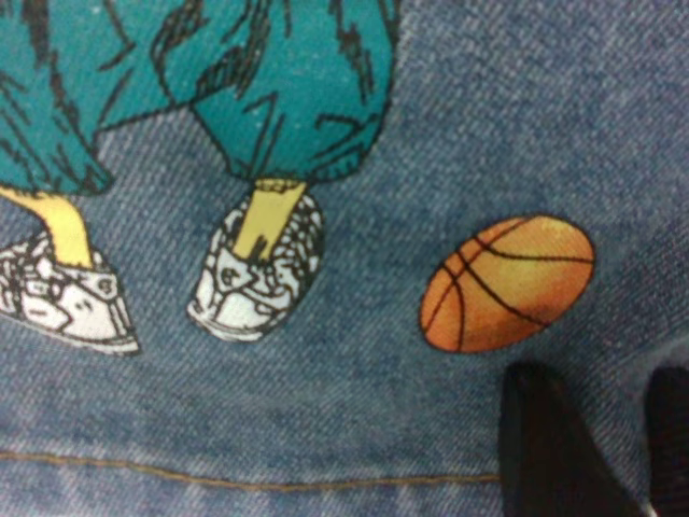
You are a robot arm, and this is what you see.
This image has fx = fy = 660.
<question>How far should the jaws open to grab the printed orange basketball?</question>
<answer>Approx. 2.9 centimeters</answer>
